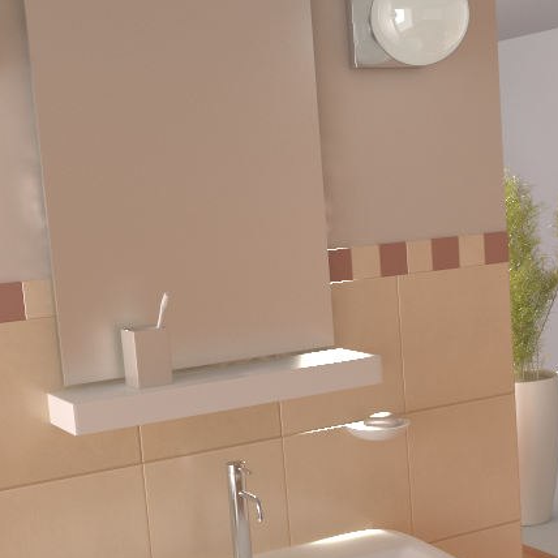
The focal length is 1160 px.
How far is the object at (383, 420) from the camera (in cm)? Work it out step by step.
Endpoints: (364, 420), (402, 420)
Real size ~ 7.2 cm
Apparent size = 402 - 364 = 38 px
Depth = focal length * real size / apparent size = 1160 * 7.2 / 38 = 219.8 cm
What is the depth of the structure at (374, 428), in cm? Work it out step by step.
Endpoints: (346, 426), (409, 424)
Real size ~ 11.7 cm
Apparent size = sqrt((409 - 346)**2 + (426 - 424)**2) = 63 px
Depth = focal length * real size / apparent size = 1160 * 11.7 / 63 = 215.4 cm
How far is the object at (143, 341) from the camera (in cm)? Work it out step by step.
Endpoints: (162, 294), (167, 384)
Real size ~ 14.5 cm
Apparent size = sqrt((167 - 162)**2 + (384 - 294)**2) = 90 px
Depth = focal length * real size / apparent size = 1160 * 14.5 / 90 = 186.9 cm
